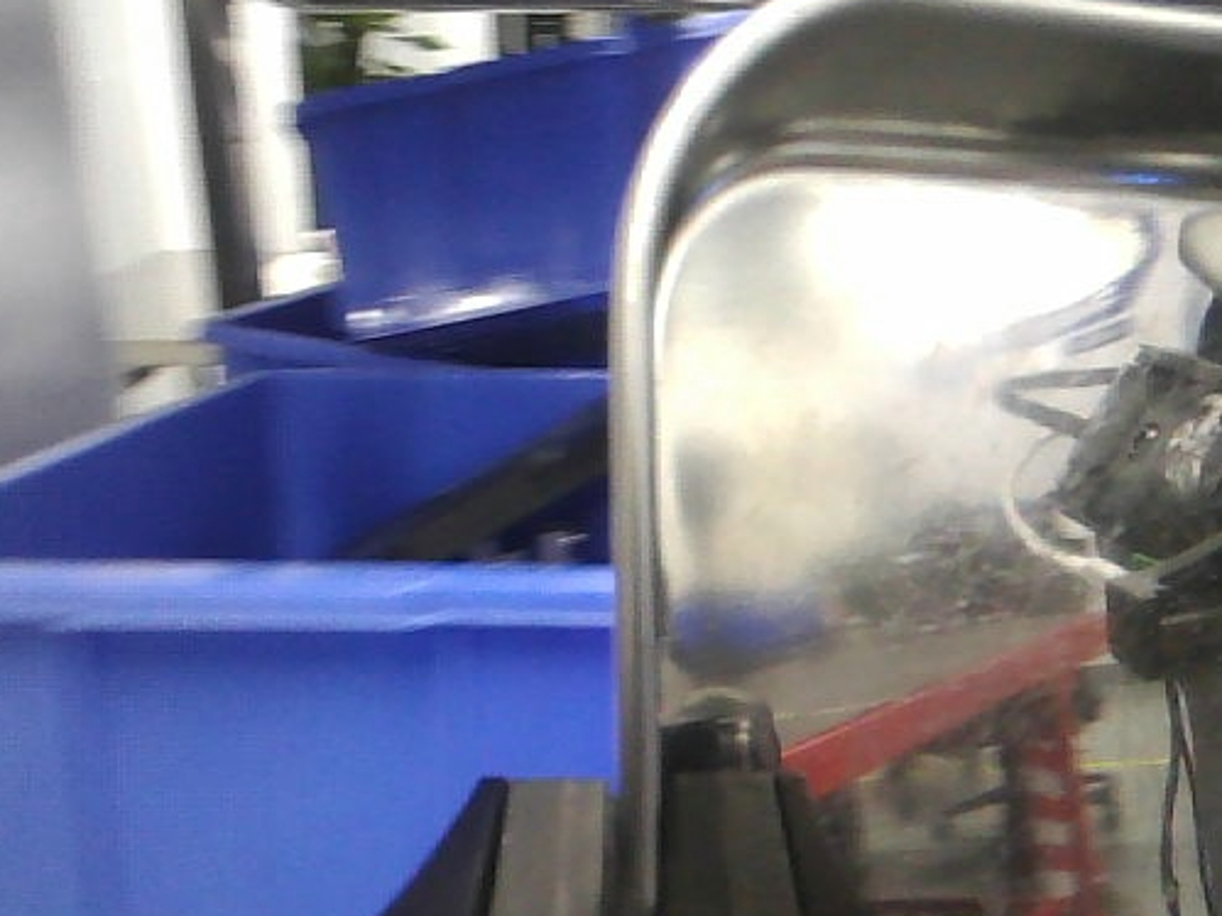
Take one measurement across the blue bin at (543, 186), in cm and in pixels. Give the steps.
Real size ≈ 17.1 cm
Endpoints: (514, 56), (568, 298)
Size in the image = √((568 - 514)² + (298 - 56)²) = 248 px
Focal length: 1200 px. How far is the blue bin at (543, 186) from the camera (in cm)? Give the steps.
Depth = focal length · real size / size in the image = 1200 · 17.1 / 248 = 82.7 cm
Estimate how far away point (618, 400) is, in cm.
14.8
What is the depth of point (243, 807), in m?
0.458
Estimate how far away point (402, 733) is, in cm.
44.3
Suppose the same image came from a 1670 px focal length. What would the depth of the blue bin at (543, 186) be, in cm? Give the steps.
Depth = focal length · real size / size in the image = 1670 · 17.1 / 248 = 115.1 cm
